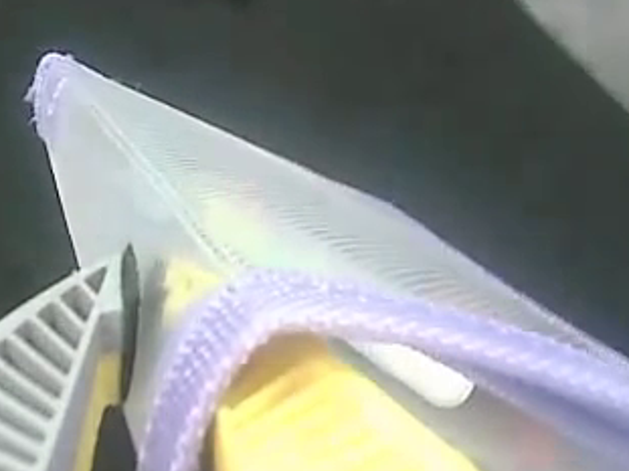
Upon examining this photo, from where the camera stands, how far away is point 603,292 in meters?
0.406

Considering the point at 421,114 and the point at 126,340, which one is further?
the point at 421,114

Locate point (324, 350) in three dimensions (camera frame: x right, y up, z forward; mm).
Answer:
(1, -13, 111)

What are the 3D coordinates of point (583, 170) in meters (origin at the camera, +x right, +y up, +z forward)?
(0.120, 0.030, 0.424)

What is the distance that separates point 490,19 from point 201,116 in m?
0.154

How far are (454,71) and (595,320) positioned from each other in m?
0.123

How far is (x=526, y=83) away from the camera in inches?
17.00

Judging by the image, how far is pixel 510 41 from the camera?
0.438 metres

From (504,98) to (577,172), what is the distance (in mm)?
46

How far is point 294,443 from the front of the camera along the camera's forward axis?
0.323ft

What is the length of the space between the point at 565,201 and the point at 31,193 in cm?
22.9

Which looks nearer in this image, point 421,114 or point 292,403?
point 292,403

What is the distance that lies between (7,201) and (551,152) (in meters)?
0.238

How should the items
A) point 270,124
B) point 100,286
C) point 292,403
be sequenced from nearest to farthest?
1. point 292,403
2. point 100,286
3. point 270,124

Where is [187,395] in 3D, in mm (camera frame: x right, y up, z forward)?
(-14, -18, 106)

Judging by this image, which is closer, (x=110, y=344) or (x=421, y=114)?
(x=110, y=344)

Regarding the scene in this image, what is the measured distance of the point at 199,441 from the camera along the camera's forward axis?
106 millimetres

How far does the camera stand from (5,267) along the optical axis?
13.26 inches

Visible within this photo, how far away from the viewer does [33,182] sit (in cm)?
35.0

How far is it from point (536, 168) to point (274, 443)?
0.339m

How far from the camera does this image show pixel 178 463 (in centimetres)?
10.7

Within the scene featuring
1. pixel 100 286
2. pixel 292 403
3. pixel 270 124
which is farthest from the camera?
pixel 270 124

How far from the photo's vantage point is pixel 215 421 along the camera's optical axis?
4.10 inches
